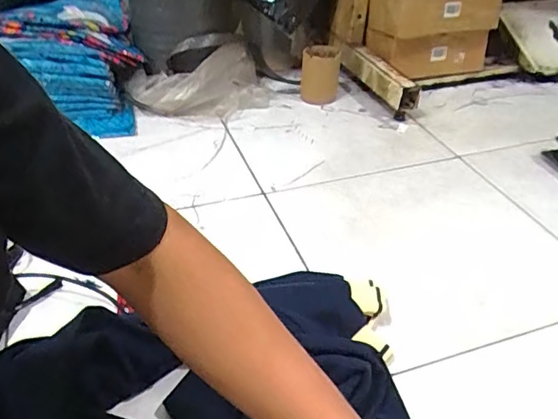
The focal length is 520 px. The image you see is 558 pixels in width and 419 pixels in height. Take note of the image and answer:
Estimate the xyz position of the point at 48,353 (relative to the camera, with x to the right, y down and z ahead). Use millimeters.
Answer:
(-248, 154, 559)

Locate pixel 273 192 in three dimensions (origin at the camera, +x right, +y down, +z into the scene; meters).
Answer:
(-0.010, -0.029, 0.897)

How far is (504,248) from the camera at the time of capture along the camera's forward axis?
0.765 metres

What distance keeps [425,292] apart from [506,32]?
690mm

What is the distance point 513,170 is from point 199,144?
0.590 meters

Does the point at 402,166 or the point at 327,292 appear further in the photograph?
the point at 402,166

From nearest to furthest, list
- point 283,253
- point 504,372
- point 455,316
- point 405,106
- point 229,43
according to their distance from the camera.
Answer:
point 504,372 < point 455,316 < point 283,253 < point 405,106 < point 229,43

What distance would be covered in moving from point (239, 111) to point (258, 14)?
0.754ft

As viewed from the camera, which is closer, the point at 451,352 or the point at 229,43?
the point at 451,352

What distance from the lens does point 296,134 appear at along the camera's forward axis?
1.098 meters

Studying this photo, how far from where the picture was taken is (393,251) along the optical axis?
78.7 centimetres

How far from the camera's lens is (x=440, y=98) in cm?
113.0

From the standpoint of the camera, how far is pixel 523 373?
60.5cm

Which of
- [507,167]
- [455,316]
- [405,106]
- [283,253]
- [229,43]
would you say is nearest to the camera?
[455,316]

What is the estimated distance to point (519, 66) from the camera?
110.1 centimetres

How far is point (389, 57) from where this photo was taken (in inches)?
48.48

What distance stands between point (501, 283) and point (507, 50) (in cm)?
65.0

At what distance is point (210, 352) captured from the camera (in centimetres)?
37.4

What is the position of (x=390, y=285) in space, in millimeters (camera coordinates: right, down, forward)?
(152, 104, 711)

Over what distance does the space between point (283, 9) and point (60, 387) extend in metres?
0.877

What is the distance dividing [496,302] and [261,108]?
2.257 ft

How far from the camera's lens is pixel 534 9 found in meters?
1.071

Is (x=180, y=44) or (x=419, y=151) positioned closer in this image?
(x=419, y=151)
